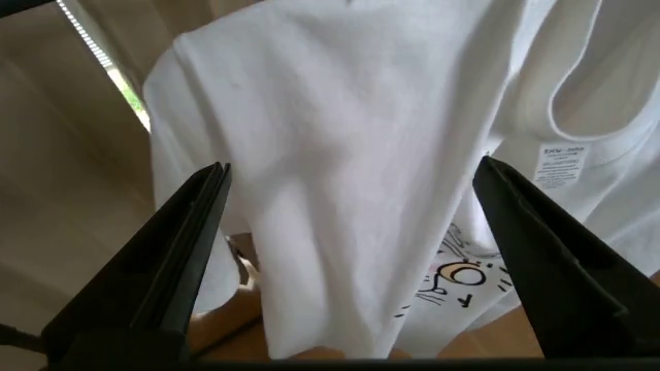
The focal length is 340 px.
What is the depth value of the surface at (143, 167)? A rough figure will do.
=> The surface at (143, 167) sits about 82 cm away.
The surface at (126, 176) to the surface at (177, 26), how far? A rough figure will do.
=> I'd say 40 cm.
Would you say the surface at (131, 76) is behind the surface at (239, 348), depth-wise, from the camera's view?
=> No.
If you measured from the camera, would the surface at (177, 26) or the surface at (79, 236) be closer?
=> Should be the surface at (177, 26).
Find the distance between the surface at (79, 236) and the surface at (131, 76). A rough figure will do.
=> ~47 cm
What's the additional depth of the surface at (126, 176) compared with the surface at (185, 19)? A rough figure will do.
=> Approximately 18 cm.
